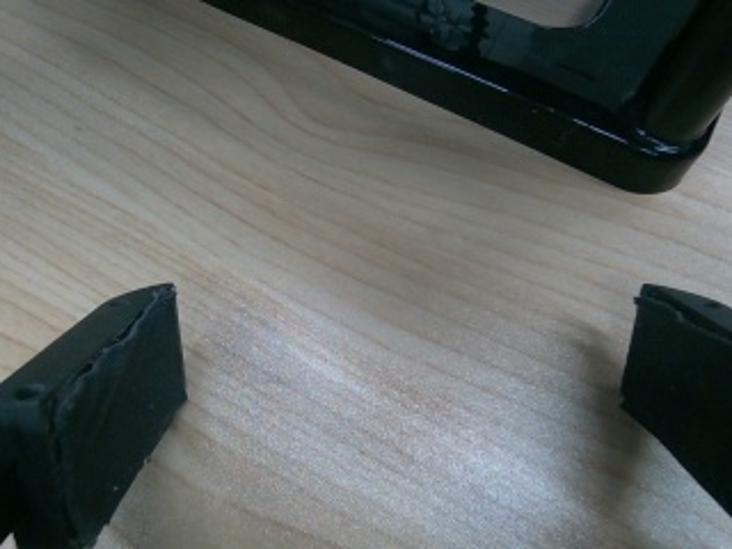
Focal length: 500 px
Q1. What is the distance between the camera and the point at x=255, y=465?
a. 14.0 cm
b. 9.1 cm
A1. b

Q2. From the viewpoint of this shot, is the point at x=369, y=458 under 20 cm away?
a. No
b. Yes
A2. b

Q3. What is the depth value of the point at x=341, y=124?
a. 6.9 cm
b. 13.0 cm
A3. b

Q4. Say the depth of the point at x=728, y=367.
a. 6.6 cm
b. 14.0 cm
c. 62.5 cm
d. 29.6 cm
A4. a

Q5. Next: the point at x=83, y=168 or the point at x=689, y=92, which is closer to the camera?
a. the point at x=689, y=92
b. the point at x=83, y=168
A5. a

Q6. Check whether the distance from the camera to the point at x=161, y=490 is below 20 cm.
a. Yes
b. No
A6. a

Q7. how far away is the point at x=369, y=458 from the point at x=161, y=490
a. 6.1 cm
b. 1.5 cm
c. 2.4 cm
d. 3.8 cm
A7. d

